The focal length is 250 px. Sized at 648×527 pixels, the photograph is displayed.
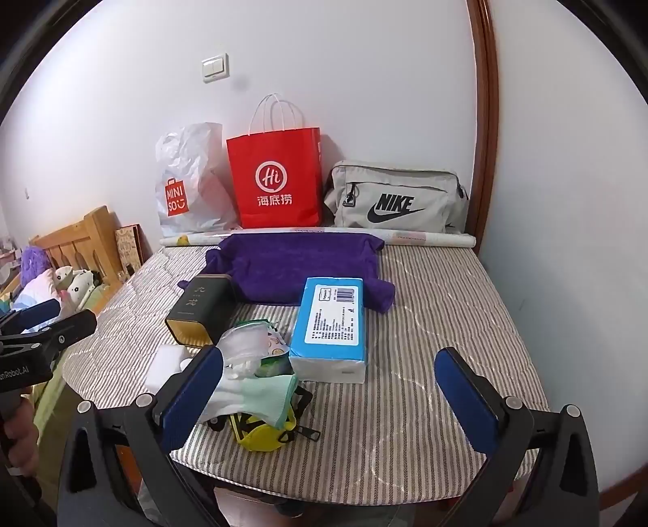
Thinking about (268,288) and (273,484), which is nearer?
(273,484)

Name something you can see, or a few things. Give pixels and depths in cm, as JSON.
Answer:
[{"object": "grey Nike bag", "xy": [395, 197], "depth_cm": 57.3}, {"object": "white Miniso bag", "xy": [188, 183], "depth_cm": 55.0}, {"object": "white glove", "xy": [251, 395], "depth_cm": 24.7}, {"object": "dark tin box", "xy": [201, 310], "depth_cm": 33.2}, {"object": "yellow-and-black pouch", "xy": [263, 432], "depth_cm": 22.4}, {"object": "rolled sheet", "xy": [425, 237], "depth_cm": 57.2}]

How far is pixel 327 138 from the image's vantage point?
2.093 feet

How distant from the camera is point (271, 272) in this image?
50.6cm

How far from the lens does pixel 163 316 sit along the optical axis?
16.28 inches

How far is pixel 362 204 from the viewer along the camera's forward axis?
594 millimetres

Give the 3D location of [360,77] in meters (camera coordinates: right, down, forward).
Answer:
(0.087, -0.549, 0.527)

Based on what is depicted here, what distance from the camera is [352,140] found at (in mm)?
637

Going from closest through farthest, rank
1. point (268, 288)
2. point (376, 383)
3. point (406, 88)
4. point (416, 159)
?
point (376, 383), point (268, 288), point (406, 88), point (416, 159)

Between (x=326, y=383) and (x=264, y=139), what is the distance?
1.821 ft

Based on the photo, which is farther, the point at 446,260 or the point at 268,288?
the point at 446,260

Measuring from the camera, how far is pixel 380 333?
1.231 feet

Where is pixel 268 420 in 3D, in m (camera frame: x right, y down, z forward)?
(-0.064, 0.154, 0.228)

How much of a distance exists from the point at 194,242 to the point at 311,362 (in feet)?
1.760

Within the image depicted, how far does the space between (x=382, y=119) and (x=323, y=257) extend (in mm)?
437

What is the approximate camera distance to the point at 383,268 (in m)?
0.517

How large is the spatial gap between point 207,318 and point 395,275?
1.187ft

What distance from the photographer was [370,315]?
406mm
